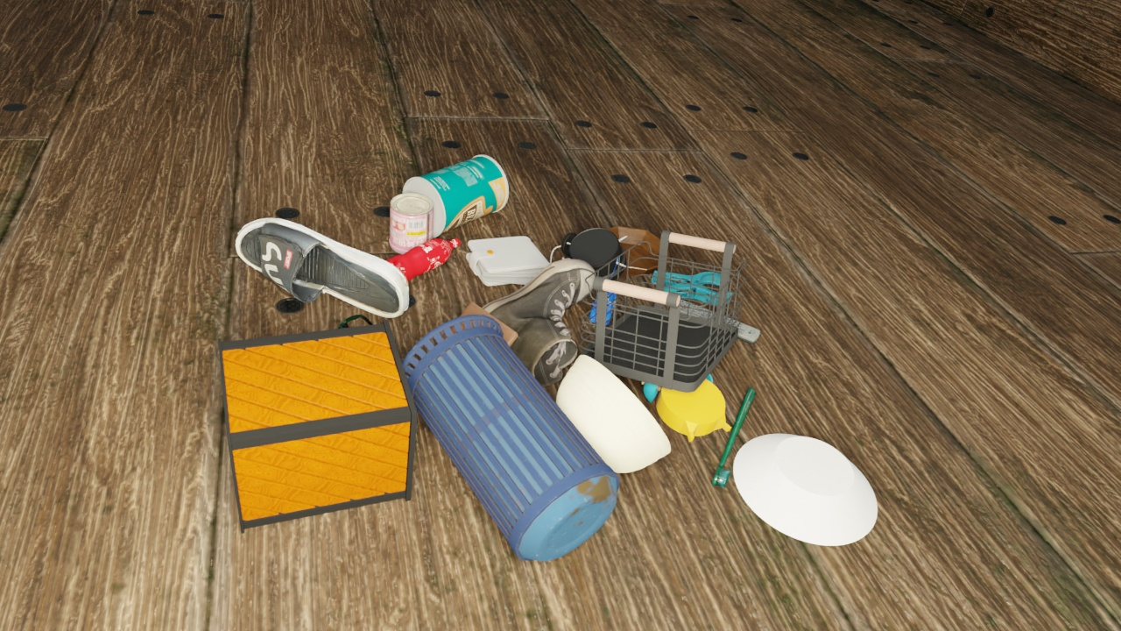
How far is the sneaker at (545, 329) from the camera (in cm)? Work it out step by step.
Edges: (511, 346), (592, 289)
True size across the view ≈ 13.5 cm
Apparent size = √((592 - 511)² + (346 - 289)²) = 99 px
Focal length ≈ 800 px
Distance from the camera = focal length · true size / apparent size = 800 · 13.5 / 99 = 109.1 cm
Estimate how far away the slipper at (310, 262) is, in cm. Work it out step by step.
Edges: (236, 236), (407, 309)
True size across the view ≈ 25.2 cm
Apparent size = √((407 - 236)² + (309 - 236)²) = 186 px
Distance from the camera = focal length · true size / apparent size = 800 · 25.2 / 186 = 108.4 cm
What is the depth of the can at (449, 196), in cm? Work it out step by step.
Edges: (403, 192), (491, 157)
True size across the view ≈ 15.5 cm
Apparent size = √((491 - 403)² + (192 - 157)²) = 95 px
Distance from the camera = focal length · true size / apparent size = 800 · 15.5 / 95 = 130.5 cm
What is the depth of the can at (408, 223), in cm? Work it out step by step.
Edges: (404, 192), (404, 253)
True size across the view ≈ 9.4 cm
Apparent size = 253 - 192 = 61 px
Distance from the camera = focal length · true size / apparent size = 800 · 9.4 / 61 = 123.3 cm
